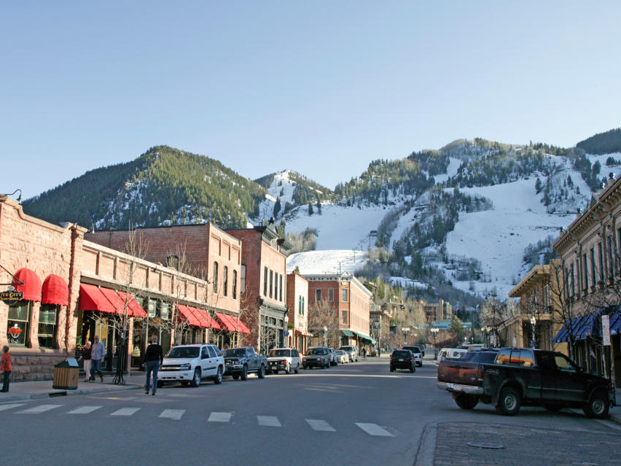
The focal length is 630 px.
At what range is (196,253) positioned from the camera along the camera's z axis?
147 feet

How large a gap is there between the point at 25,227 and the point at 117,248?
844 inches

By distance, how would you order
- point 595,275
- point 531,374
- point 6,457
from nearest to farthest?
point 6,457 < point 531,374 < point 595,275

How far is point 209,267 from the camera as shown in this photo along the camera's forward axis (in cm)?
4508

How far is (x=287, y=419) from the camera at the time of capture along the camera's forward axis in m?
14.4

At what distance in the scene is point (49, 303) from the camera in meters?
26.0

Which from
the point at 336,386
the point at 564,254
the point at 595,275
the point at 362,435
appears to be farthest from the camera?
the point at 564,254

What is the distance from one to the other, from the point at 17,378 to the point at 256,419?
13.8m

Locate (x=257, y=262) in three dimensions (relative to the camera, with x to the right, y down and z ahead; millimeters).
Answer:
(-4639, 2560, 55369)

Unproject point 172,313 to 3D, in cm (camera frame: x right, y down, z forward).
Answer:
(-806, 468, 3680)

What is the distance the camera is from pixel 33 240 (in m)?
25.3

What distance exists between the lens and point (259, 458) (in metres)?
9.44

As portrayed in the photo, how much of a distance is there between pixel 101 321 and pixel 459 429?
21.5 meters

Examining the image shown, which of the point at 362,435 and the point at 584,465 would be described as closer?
the point at 584,465

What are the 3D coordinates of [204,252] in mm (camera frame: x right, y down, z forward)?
(-7558, 1404, 44959)

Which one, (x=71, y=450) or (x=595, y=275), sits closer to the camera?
(x=71, y=450)

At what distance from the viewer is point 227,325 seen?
45.5 meters

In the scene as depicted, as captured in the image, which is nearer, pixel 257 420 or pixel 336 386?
pixel 257 420

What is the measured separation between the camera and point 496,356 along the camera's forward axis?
18.8 m

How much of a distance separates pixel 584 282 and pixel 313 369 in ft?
74.9

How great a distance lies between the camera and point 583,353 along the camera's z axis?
126 feet

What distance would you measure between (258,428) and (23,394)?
9.84 m

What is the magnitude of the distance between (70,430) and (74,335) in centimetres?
1729
